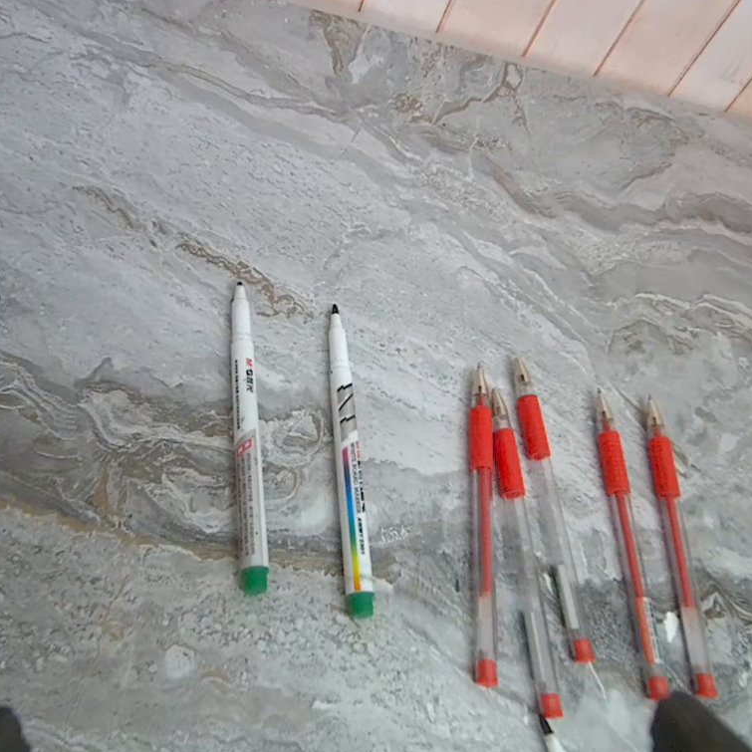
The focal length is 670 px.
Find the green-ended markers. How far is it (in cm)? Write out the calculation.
Location: (248, 449)
Edges: (233, 288), (255, 594)
Size in the image = √((255 − 233)² + (594 − 288)²) = 307 px
Physical size ≈ 12.7 cm
Distance from the camera = focal length × physical size / size in the image = 670 × 12.7 / 307 = 27.7 cm
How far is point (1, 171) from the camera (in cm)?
30.9
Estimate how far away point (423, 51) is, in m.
0.466
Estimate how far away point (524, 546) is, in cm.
29.6
